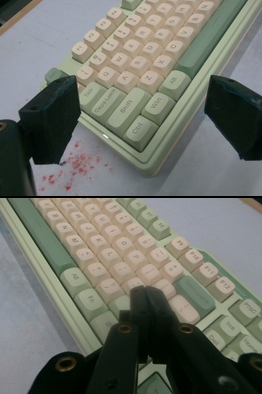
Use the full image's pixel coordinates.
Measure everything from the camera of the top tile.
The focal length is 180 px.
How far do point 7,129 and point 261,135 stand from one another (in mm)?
102

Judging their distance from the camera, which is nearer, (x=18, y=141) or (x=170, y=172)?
(x=18, y=141)

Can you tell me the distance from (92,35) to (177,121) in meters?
0.124

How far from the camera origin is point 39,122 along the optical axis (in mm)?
71

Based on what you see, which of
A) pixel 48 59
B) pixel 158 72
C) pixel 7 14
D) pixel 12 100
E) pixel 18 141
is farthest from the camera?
pixel 7 14

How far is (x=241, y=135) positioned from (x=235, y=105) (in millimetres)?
14

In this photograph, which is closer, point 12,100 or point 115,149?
point 115,149

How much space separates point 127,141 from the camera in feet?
0.417

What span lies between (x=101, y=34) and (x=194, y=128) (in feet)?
0.436

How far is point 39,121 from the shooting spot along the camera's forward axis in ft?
0.234

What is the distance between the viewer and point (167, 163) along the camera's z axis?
0.135m

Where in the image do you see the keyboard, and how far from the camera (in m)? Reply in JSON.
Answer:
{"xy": [152, 52], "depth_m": 0.158}

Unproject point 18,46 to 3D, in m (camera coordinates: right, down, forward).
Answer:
(-0.192, -0.087, 0.304)

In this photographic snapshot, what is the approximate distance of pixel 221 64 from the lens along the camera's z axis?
0.487 feet

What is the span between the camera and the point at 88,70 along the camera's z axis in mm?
166

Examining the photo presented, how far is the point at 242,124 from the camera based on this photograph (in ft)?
0.259

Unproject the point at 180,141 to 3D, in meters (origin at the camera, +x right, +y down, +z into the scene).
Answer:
(0.040, 0.035, 0.141)

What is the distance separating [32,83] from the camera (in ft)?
0.785
